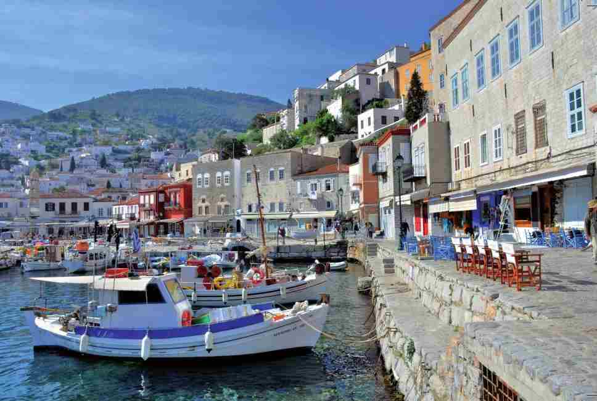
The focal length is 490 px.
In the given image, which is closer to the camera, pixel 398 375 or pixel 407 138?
pixel 398 375

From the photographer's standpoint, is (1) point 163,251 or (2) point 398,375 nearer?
(2) point 398,375

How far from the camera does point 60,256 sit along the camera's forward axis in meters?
49.1

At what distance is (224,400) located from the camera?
483 inches

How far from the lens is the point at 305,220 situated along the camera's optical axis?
56781mm

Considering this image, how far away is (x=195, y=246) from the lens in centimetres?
5047

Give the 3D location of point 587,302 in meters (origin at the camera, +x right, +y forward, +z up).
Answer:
(4.47, 7.54, -1.57)

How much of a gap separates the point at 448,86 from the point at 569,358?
25862 millimetres

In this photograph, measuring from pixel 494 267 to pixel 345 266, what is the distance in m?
26.0

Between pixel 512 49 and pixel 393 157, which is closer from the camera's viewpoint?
pixel 512 49

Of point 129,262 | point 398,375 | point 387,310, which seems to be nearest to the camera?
point 398,375

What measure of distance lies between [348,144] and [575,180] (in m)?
53.0

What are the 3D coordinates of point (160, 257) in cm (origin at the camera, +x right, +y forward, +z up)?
(-1257, 4444, -517)

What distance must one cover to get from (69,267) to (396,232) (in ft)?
99.9

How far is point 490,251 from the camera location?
10.5 m

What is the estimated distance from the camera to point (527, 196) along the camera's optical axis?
1964 cm

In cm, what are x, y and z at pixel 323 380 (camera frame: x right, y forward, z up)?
(67, 1304, -482)

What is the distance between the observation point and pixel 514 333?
5.71 metres

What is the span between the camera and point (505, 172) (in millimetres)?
21000

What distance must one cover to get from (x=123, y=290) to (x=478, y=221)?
56.0 ft

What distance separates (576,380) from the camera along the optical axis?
13.6 ft

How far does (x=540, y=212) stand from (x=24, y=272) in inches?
1707

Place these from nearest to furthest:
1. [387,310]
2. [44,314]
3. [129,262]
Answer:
[387,310] < [44,314] < [129,262]
